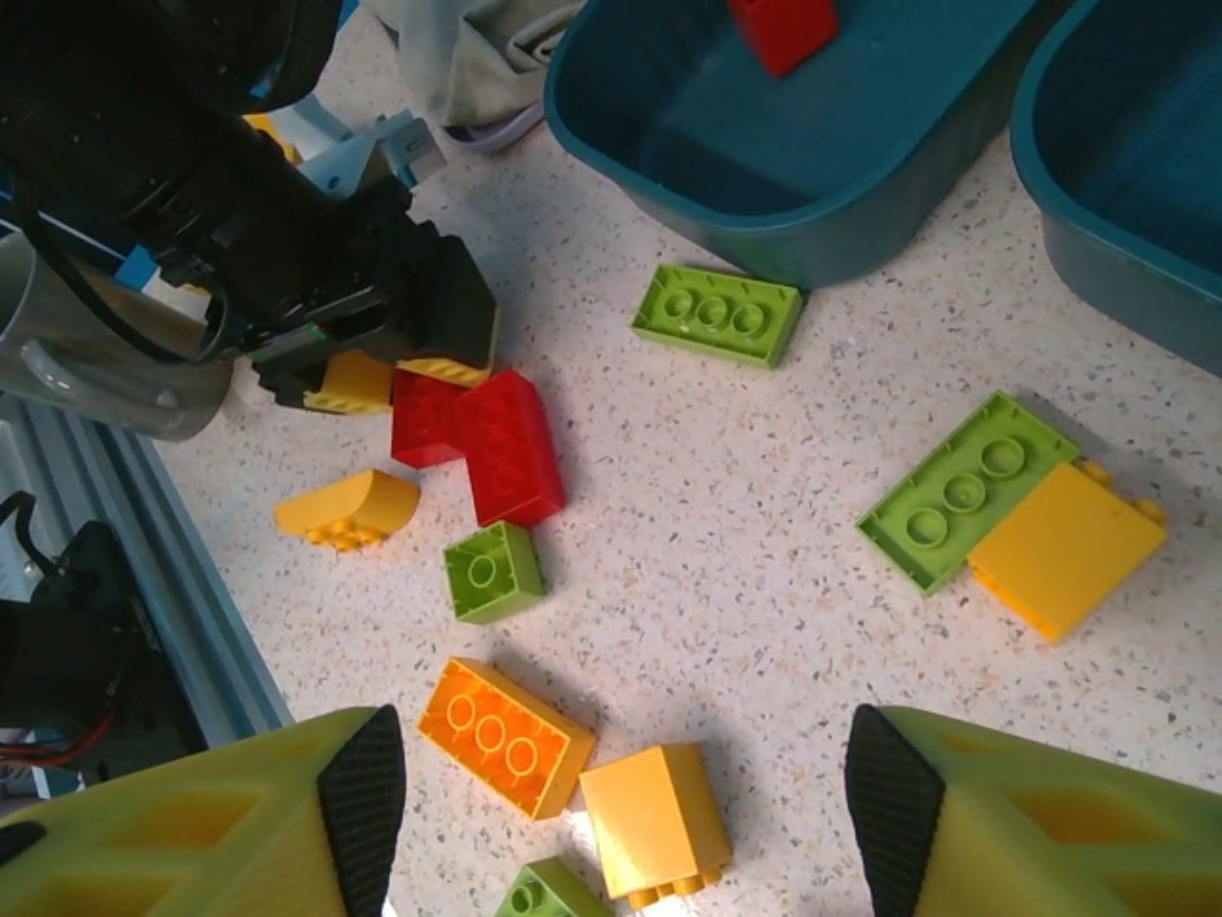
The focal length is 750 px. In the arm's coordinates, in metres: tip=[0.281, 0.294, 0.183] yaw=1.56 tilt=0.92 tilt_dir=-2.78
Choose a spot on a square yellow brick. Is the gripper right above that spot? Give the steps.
Square yellow brick: at (659, 835)
Spot straight below the gripper: (858, 750)
Offset right in the picture ≈ -0.058 m
Offset up in the picture ≈ -0.024 m
Picture right, in the arm's axes = (cos(yaw), sin(yaw)) = (cos(1.56), sin(1.56)) = (0.011, 1.000)
Picture up, in the arm's axes = (-sin(yaw), cos(yaw)) = (-1.000, 0.011)
Move = offset right × picture right + offset up × picture up = -0.058 × (0.011, 1.000) + (-0.024) × (-1.000, 0.011) = (0.023, -0.058) m
Goal = tip + move = (0.281, 0.294) + (0.023, -0.058) = (0.304, 0.236) m
Distance to move = √(0.023² + (-0.058)²) = 0.062 m
Lined up (within 0.02 m)? 0.062 ≥ 0.02, so no
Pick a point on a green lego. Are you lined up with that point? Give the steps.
Green lego: at (986, 467)
Spot straight below the gripper: (858, 750)
Offset right in the picture ≈ 0.051 m
Offset up in the picture ≈ 0.084 m
Picture right, in the arm's axes = (cos(yaw), sin(yaw)) = (cos(1.56), sin(1.56)) = (0.011, 1.000)
Picture up, in the arm's axes = (-sin(yaw), cos(yaw)) = (-1.000, 0.011)
Move = offset right × picture right + offset up × picture up = 0.051 × (0.011, 1.000) + 0.084 × (-1.000, 0.011) = (-0.083, 0.052) m
Goal = tip + move = (0.281, 0.294) + (-0.083, 0.052) = (0.198, 0.346) m
Distance to move = √((-0.083)² + 0.052²) = 0.098 m
Lined up (within 0.02 m)? 0.098 ≥ 0.02, so no
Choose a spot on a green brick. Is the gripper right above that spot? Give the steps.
Green brick: at (489, 568)
Spot straight below the gripper: (858, 750)
Offset right in the picture ≈ -0.136 m
Offset up in the picture ≈ 0.072 m
Picture right, in the arm's axes = (cos(yaw), sin(yaw)) = (cos(1.56), sin(1.56)) = (0.011, 1.000)
Picture up, in the arm's axes = (-sin(yaw), cos(yaw)) = (-1.000, 0.011)
Move = offset right × picture right + offset up × picture up = -0.136 × (0.011, 1.000) + 0.072 × (-1.000, 0.011) = (-0.073, -0.135) m
Goal = tip + move = (0.281, 0.294) + (-0.073, -0.135) = (0.208, 0.159) m
Distance to move = √((-0.073)² + (-0.135)²) = 0.153 m
Lined up (within 0.02 m)? 0.153 ≥ 0.02, so no
